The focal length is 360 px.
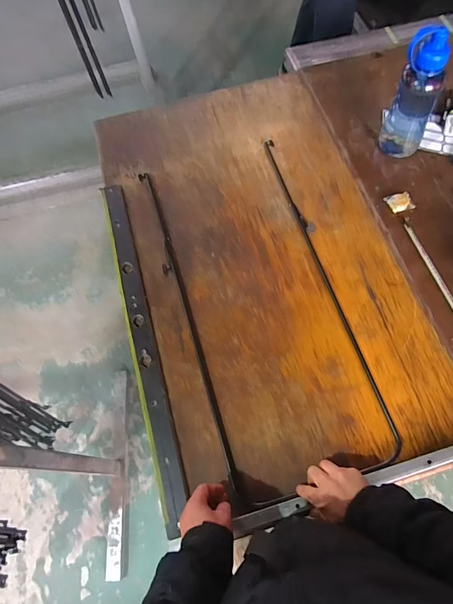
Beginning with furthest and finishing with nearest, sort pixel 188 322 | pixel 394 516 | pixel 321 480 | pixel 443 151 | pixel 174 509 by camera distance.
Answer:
pixel 443 151
pixel 188 322
pixel 174 509
pixel 321 480
pixel 394 516

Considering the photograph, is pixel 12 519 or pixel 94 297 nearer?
pixel 12 519

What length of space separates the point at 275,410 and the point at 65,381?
1.221 meters

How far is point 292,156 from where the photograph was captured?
41.09 inches

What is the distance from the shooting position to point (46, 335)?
1756 millimetres

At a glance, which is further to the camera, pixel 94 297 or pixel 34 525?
pixel 94 297

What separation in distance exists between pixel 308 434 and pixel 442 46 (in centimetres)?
87.2

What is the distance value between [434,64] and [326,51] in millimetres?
505

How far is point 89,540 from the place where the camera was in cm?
126.8

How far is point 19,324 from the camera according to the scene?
1.810 meters

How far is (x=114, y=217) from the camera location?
988 mm

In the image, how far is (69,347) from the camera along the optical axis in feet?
5.574

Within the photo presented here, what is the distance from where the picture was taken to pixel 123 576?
3.885 feet

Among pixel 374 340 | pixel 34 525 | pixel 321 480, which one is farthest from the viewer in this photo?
pixel 34 525

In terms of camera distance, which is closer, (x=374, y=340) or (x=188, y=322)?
(x=374, y=340)

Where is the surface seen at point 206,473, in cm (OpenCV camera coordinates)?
(-3.7, 33.5, 65.2)

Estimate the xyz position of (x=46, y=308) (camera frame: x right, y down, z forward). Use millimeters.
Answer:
(-855, 52, 1830)

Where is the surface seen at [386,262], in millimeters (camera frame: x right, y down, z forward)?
(385, -90, 840)

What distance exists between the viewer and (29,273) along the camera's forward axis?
6.281 ft

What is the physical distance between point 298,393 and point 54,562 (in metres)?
1.236

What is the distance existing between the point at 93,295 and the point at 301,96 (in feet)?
4.009

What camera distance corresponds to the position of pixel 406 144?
0.989 metres

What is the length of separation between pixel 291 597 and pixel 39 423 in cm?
120.1
